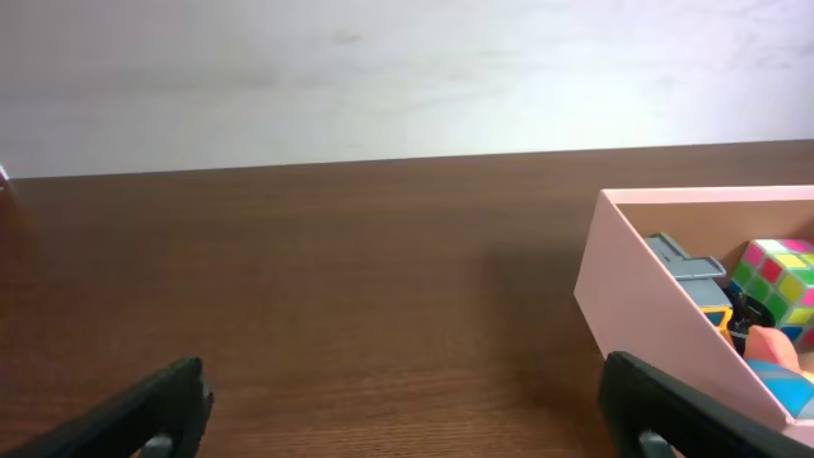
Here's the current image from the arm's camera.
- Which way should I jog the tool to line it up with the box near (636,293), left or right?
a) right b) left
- a)
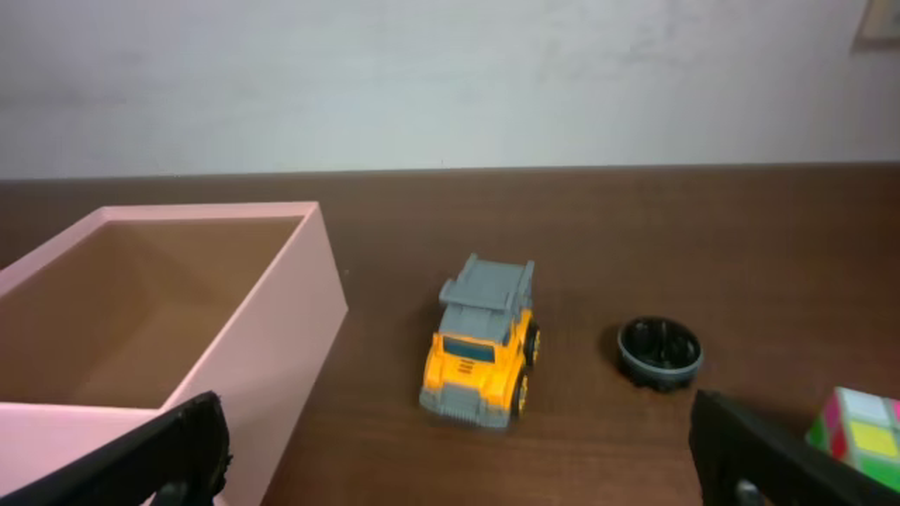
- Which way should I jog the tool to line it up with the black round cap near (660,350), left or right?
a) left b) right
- b)
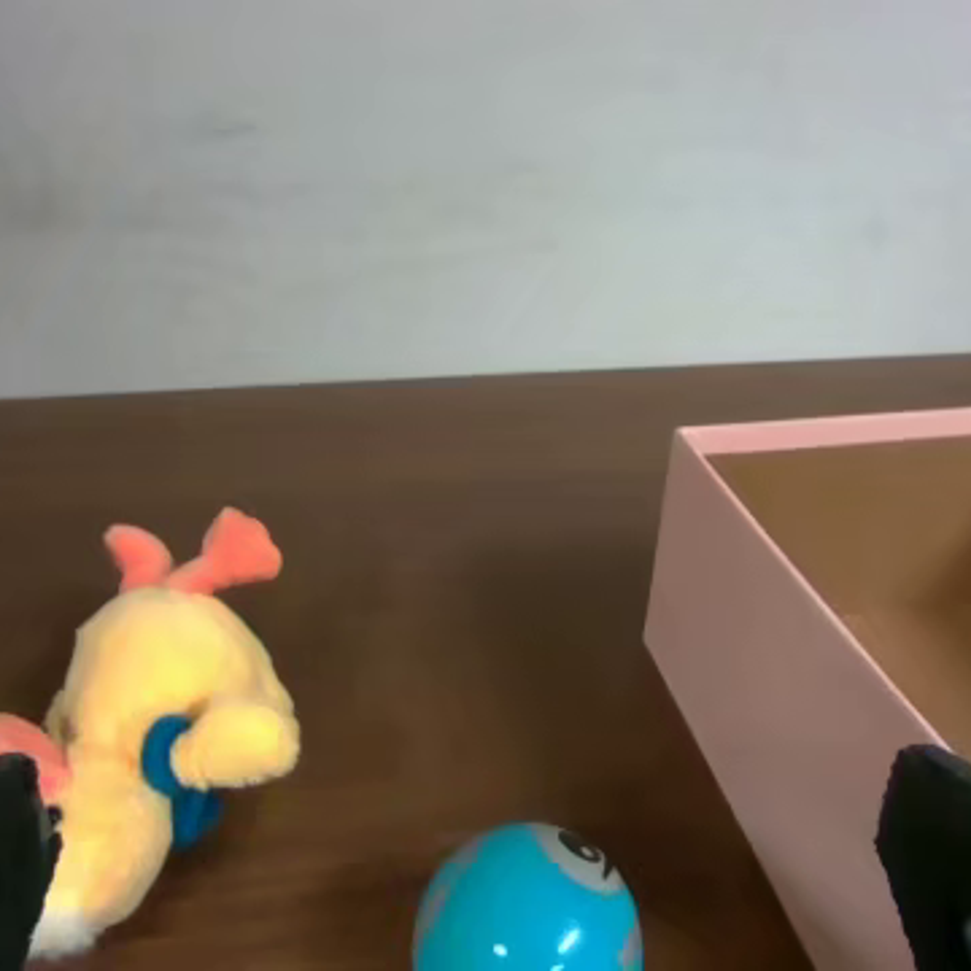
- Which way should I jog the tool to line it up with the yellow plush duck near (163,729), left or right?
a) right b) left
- b)
